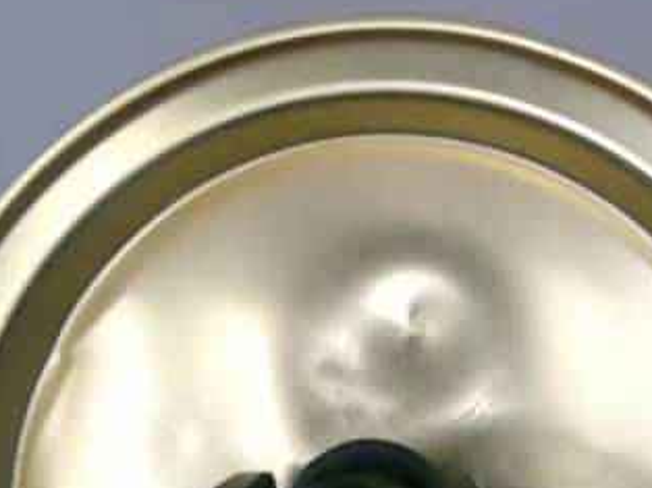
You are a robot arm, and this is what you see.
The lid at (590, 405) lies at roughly fourteen centimetres from the camera.
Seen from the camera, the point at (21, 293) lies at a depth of sixteen centimetres.
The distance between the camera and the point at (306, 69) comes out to sixteen centimetres.
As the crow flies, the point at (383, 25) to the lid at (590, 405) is eight centimetres.
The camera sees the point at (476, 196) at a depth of fifteen centimetres.
